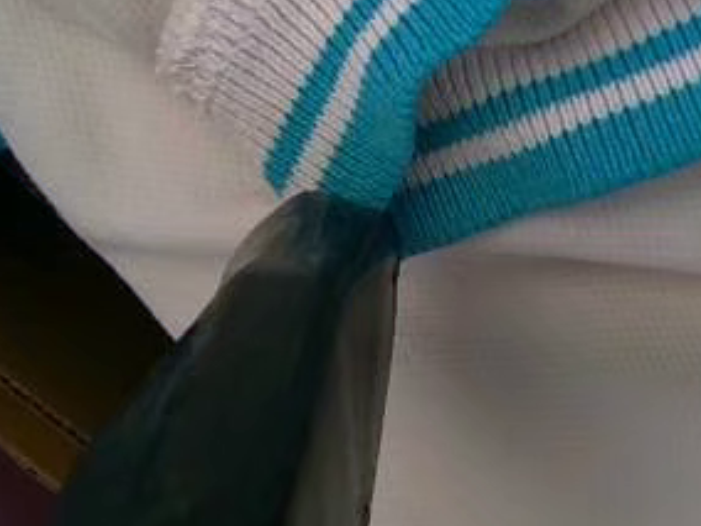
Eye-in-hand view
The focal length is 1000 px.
Q: Work out whether the spot at (638,154) or the spot at (583,433) is the more distant one.
A. the spot at (583,433)
B. the spot at (638,154)
A: A
Q: Find the distance between the spot at (366,433) and the camera.
A. 13.3 cm
B. 9.4 cm
C. 26.2 cm
D. 18.6 cm
A: B
Q: Q: distance between the spot at (638,154) and the spot at (583,433)?
A. 4.9 cm
B. 2.4 cm
C. 10.2 cm
D. 21.0 cm
A: A
Q: Tell me the distance between the spot at (652,198) and the spot at (366,433).
A. 0.9 cm
B. 7.5 cm
C. 1.8 cm
D. 3.7 cm
A: D
Q: Find the depth of the spot at (198,166).
A. 11.1 cm
B. 7.2 cm
A: A
Q: How far from the camera would you say the spot at (652,198) is?
A. 4.9 cm
B. 10.1 cm
A: B
Q: Please tell me the depth of the spot at (391,322) as seen from the camera.
A. 10.0 cm
B. 7.1 cm
C. 5.1 cm
D. 3.6 cm
A: A
Q: Can you tell if the spot at (314,129) is more than 4.7 cm away from the camera?
A. No
B. Yes
A: B
